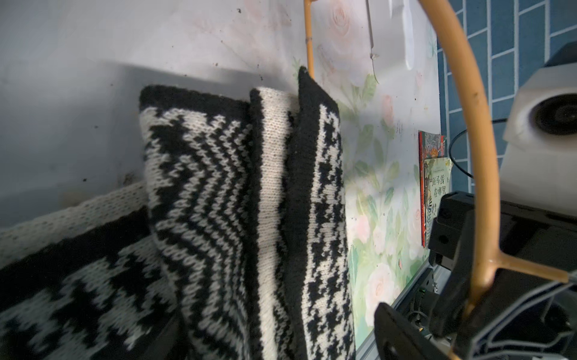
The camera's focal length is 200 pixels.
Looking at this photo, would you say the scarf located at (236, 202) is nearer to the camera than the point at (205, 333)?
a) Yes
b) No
b

